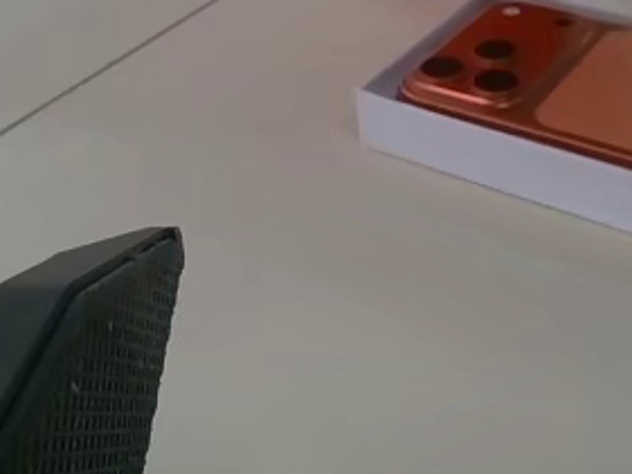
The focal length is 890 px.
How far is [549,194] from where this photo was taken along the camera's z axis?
0.840 feet

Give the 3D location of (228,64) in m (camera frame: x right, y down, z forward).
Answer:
(-0.033, -0.067, 0.345)

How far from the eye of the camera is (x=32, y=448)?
0.225ft

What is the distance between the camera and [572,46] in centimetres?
28.9

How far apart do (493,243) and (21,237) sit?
139mm

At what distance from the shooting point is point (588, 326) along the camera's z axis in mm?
217

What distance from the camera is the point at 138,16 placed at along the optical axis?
0.386 meters

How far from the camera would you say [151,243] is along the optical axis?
0.098 metres

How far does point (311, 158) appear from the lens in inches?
11.41

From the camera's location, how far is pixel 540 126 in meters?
0.253

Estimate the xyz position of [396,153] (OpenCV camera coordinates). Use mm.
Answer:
(26, -27, 287)

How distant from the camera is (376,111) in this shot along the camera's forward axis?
0.925 ft

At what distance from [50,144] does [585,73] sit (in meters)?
0.181

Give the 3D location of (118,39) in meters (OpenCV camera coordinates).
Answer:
(-0.081, -0.082, 0.370)
